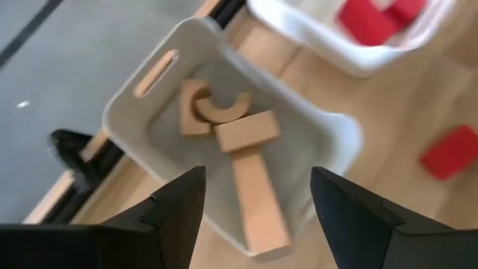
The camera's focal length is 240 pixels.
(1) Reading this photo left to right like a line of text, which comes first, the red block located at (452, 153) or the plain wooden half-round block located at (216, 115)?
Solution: the plain wooden half-round block
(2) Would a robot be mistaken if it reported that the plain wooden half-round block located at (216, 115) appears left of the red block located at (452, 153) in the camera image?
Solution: no
